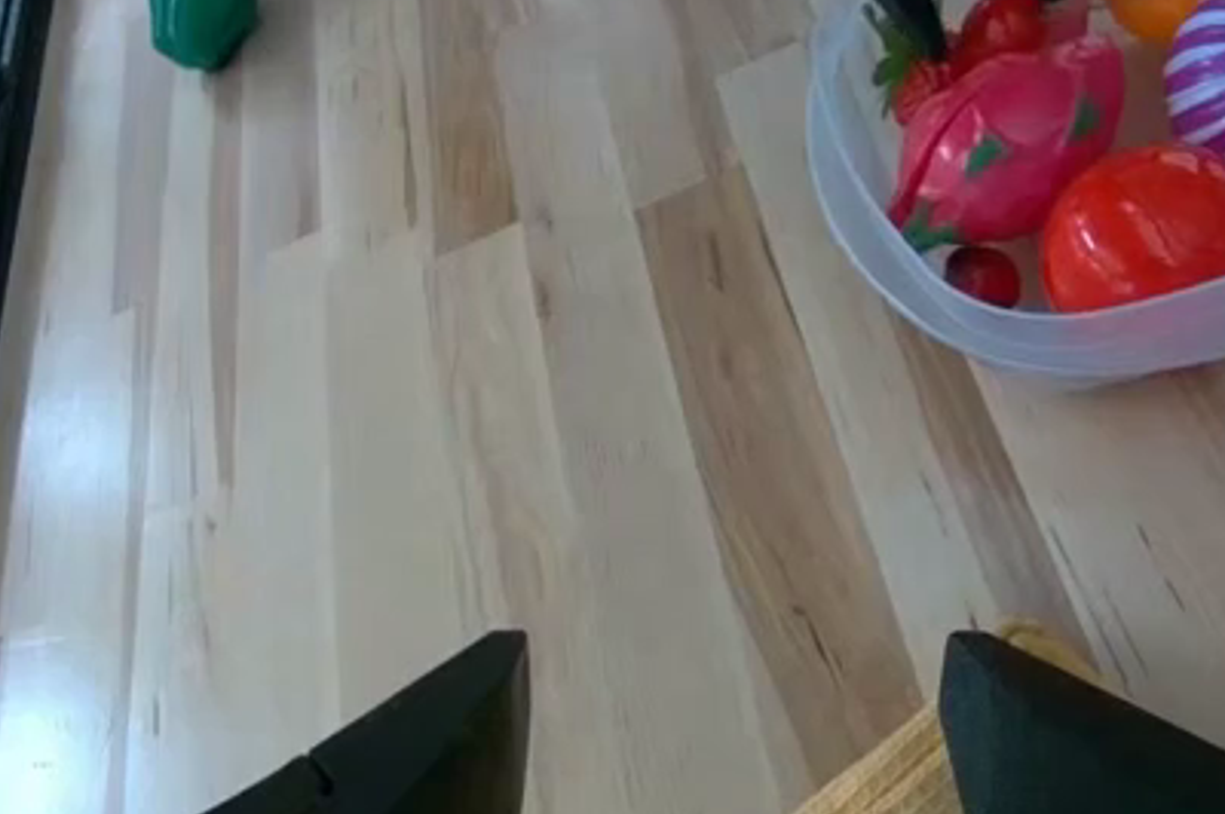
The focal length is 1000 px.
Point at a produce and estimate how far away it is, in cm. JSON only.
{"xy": [1009, 133], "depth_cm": 27.6}
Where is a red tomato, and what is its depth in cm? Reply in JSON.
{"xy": [1159, 224], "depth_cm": 25.3}
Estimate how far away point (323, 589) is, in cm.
35.2
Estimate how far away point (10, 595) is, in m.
0.405
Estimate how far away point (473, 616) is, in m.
0.326
